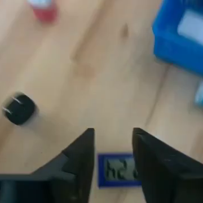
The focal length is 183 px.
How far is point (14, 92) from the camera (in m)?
0.23
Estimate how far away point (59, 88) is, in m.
0.23
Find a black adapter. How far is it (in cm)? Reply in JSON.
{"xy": [19, 108], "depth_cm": 18.6}
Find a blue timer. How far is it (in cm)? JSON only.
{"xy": [120, 170], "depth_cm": 19.9}
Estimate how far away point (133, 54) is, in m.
0.24
